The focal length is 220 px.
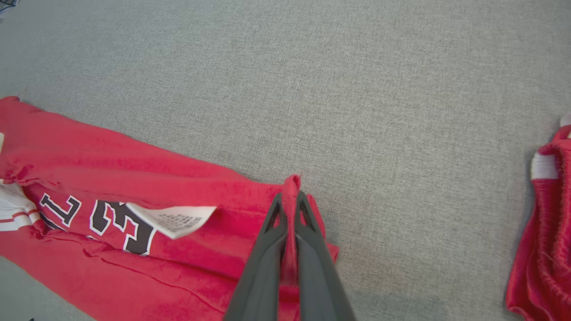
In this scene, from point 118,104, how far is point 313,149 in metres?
0.207

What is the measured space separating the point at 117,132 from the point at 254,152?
14.0cm

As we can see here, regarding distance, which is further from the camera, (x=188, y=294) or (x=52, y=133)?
(x=52, y=133)

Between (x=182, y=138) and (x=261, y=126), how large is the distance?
72mm

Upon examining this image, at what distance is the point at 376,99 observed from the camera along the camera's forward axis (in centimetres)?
17.0

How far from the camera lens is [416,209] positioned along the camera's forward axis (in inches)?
5.79

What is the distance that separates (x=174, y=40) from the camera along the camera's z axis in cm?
23.2

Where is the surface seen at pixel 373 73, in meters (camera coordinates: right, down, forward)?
(0.071, -0.085, 0.177)

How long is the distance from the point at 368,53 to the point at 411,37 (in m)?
0.039

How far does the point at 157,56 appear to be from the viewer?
0.229 metres

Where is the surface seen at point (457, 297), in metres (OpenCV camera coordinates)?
(0.108, 0.075, 0.133)

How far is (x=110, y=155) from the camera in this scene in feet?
0.640

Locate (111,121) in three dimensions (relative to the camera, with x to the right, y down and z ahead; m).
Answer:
(-0.175, -0.056, 0.217)

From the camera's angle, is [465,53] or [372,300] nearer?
[372,300]

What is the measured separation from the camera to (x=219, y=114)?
7.55 inches

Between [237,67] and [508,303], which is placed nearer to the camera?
[508,303]

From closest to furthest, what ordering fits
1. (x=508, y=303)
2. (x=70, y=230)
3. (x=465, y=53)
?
(x=508, y=303)
(x=465, y=53)
(x=70, y=230)

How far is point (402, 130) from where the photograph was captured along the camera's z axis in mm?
160

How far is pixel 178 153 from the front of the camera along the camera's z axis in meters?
0.189

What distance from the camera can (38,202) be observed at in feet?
0.708

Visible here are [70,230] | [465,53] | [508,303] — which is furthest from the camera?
[70,230]

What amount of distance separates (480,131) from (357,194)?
0.322 feet

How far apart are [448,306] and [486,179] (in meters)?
0.087
